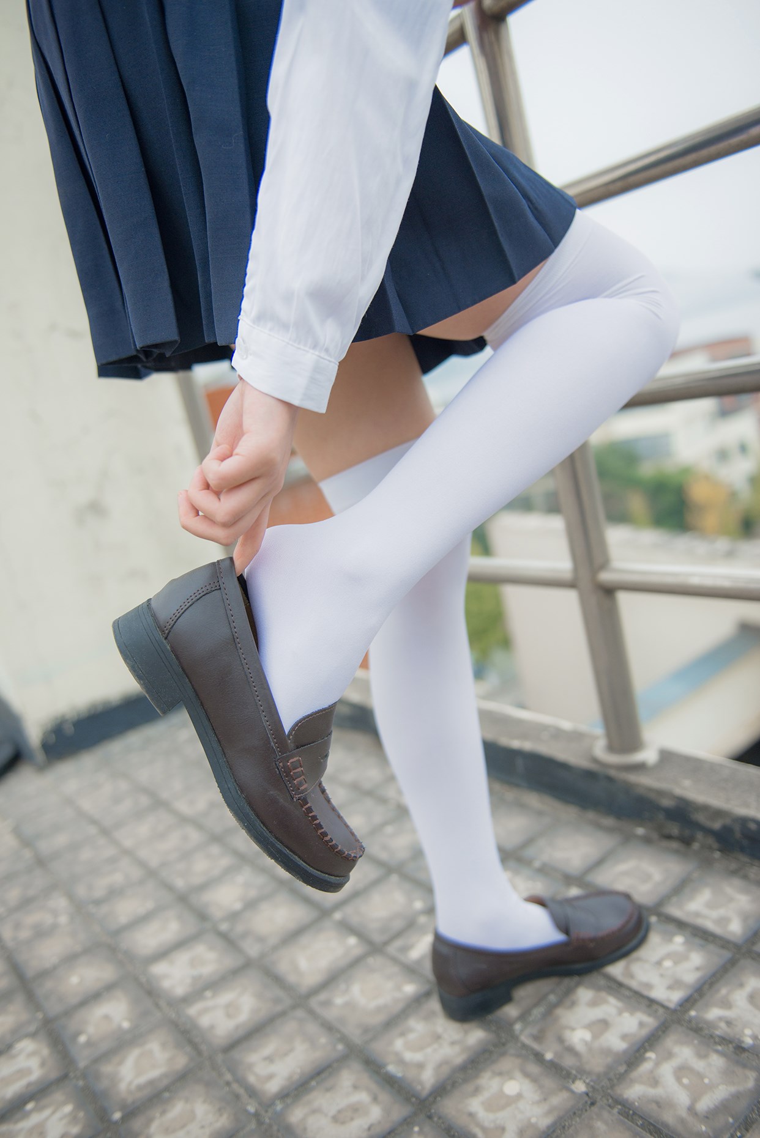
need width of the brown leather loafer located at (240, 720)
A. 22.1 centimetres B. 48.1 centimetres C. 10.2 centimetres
C
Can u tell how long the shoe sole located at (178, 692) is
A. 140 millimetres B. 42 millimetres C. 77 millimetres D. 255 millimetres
D
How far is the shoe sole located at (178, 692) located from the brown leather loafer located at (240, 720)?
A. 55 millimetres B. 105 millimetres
A
